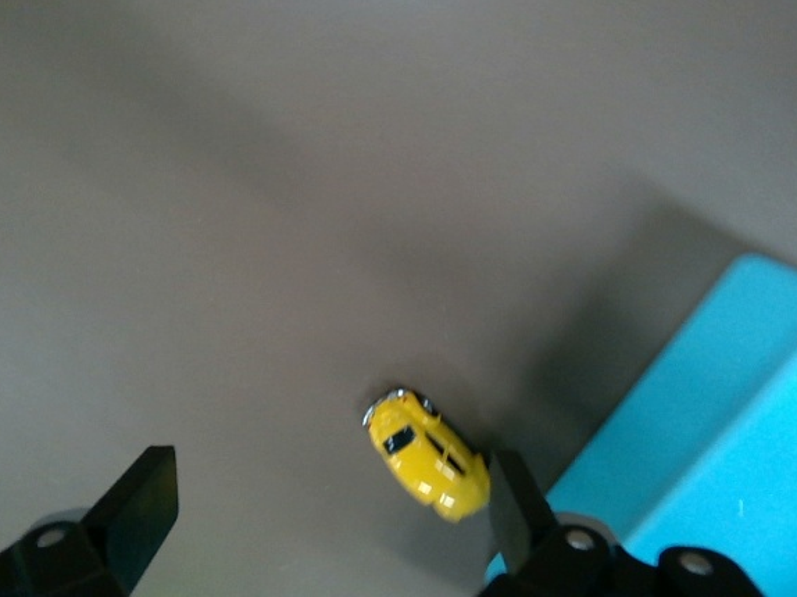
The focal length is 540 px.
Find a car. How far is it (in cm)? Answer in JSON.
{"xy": [429, 451], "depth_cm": 35.4}
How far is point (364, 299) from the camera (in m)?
0.373
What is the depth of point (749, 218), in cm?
32.1
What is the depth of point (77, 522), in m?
0.112
